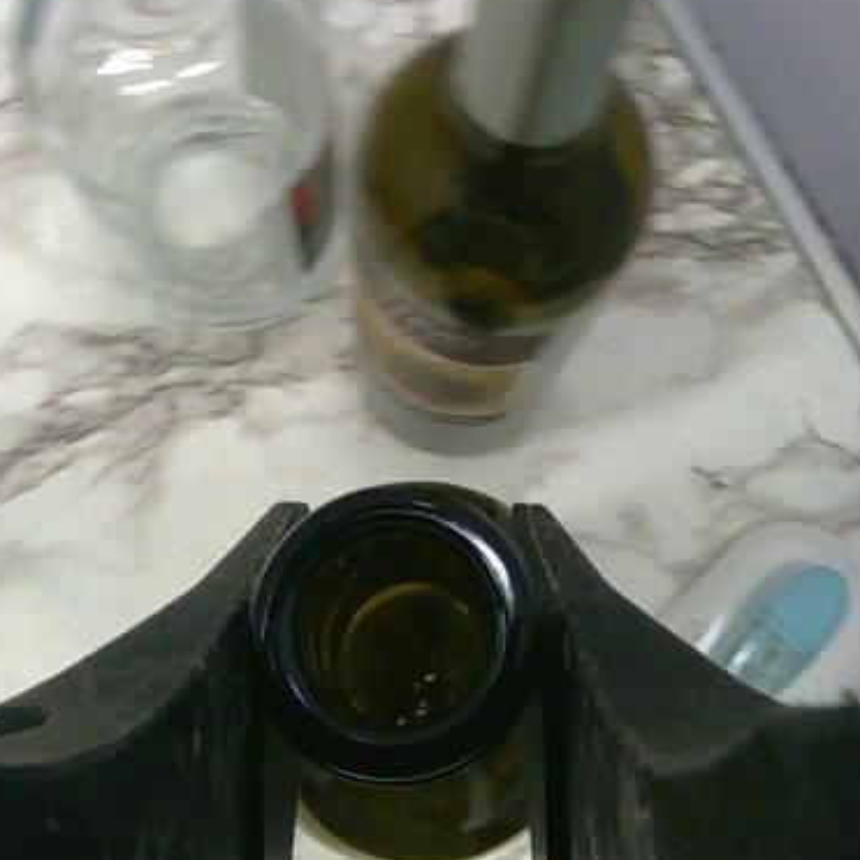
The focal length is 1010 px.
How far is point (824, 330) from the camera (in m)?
0.432
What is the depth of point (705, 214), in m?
0.441
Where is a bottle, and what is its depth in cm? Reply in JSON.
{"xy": [508, 165], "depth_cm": 20.3}
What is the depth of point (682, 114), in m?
0.453
